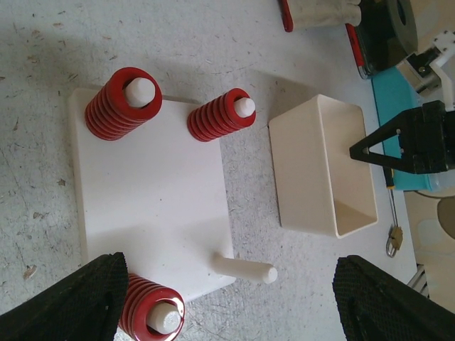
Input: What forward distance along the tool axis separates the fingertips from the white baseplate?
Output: 11.0cm from the fingertips.
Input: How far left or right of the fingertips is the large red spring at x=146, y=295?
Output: Approximately 4.5cm to the left.
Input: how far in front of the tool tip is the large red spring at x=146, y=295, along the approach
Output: Looks like 2.9cm.
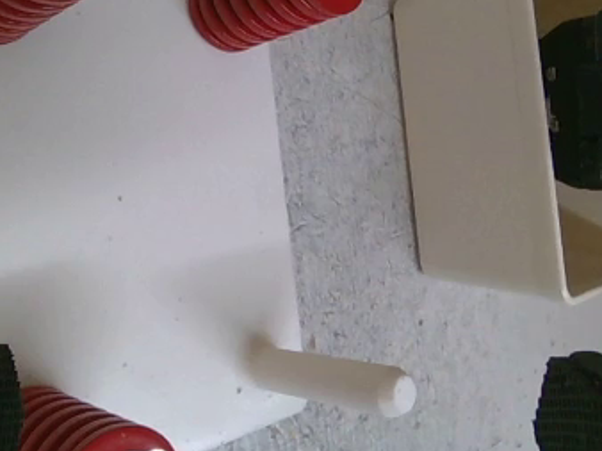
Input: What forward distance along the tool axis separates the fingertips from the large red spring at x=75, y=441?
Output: 3.0cm from the fingertips.
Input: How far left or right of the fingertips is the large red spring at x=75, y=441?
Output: Approximately 4.3cm to the left.
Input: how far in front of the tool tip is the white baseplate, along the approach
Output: Looks like 11.0cm.
